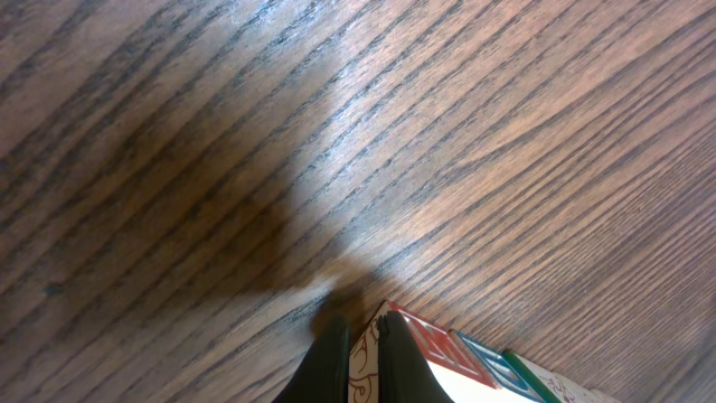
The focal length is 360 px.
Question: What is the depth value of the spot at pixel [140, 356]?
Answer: 10.0 cm

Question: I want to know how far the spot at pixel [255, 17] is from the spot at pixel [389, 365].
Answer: 8.2 cm

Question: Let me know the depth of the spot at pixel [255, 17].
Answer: 8.5 cm

